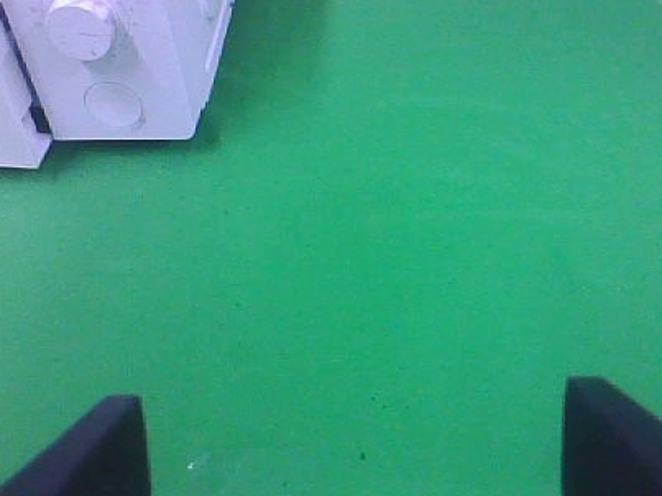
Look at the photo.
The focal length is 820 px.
Compute the depth of pixel (x=542, y=43) in camera coordinates. Give it in m. Return JSON.
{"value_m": 0.613}

Which one is more distant from the lens: pixel (x=48, y=298) or pixel (x=235, y=107)? Return JSON.
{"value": "pixel (x=235, y=107)"}

Distance of pixel (x=542, y=43) relative to pixel (x=48, y=298), in m? Return JSON.
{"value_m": 0.394}

Which one's nearer, pixel (x=340, y=115) or pixel (x=81, y=296)? Return JSON.
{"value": "pixel (x=81, y=296)"}

What's the 3D distance pixel (x=519, y=204) to pixel (x=81, y=296), in m? Return JSON.
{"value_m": 0.263}

